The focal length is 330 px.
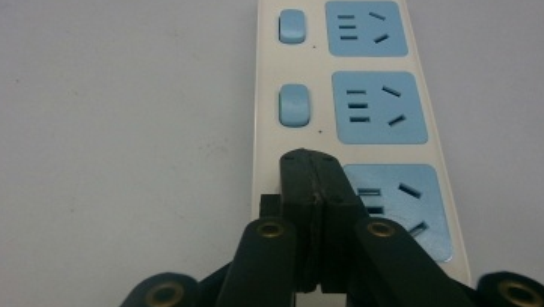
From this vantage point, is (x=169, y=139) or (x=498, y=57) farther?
(x=498, y=57)

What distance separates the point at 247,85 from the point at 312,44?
1.68 inches

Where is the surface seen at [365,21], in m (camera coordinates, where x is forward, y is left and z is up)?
(0.147, -0.042, 0.059)

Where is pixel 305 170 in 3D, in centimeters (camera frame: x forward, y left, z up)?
(8.8, -0.9, -0.5)

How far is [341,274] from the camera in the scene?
7.6cm

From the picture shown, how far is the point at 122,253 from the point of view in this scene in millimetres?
132

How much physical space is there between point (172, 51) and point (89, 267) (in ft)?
0.375

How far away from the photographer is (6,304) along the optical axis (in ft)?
0.407

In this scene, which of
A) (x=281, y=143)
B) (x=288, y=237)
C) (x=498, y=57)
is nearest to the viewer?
(x=288, y=237)

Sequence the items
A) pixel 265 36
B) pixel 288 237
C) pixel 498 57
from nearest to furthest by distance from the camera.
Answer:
pixel 288 237 < pixel 265 36 < pixel 498 57

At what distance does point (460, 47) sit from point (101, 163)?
0.645ft

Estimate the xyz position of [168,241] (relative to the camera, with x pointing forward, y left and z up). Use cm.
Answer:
(13.4, 4.3, -3.6)

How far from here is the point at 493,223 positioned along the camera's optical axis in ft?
0.449

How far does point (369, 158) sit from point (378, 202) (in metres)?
0.016

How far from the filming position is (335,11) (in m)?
0.150

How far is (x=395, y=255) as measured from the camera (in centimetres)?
6.3

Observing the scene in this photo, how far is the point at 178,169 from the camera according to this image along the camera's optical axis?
0.489 feet

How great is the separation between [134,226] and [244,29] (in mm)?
121

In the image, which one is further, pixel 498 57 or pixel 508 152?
pixel 498 57

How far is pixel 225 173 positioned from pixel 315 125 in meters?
0.048

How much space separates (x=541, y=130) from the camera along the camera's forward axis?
157 millimetres

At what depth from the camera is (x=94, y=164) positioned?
150mm

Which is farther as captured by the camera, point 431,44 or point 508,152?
point 431,44
